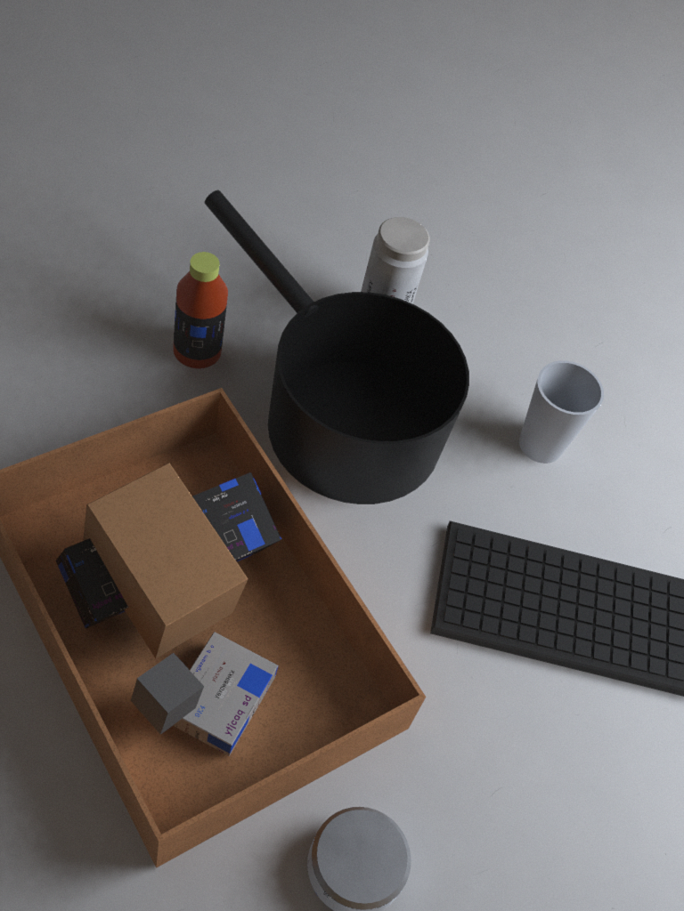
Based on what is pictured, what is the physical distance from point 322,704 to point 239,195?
0.69 metres

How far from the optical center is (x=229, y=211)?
121.8 centimetres

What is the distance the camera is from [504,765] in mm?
1056

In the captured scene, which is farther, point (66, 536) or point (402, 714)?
point (66, 536)

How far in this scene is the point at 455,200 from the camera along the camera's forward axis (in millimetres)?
1498

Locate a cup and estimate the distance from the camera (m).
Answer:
(555,423), 1.197 m

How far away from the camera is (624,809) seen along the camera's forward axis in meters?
1.05

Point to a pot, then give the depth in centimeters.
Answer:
(356, 384), 128.5 centimeters

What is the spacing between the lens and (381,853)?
3.138ft

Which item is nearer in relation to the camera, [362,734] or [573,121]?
[362,734]

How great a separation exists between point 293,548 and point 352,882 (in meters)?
0.33

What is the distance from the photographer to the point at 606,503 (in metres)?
1.25

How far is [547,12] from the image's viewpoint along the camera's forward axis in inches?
70.32

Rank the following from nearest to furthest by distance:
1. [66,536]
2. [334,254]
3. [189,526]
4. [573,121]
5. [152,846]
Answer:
[152,846]
[189,526]
[66,536]
[334,254]
[573,121]

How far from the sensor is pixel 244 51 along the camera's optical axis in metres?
1.61

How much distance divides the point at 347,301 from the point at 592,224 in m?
0.46

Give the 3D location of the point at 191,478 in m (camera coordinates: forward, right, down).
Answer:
(1.179, -0.156, 0.024)

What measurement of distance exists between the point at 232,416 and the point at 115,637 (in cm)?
24.9

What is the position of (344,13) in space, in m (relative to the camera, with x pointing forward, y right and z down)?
(1.698, 0.003, -0.661)
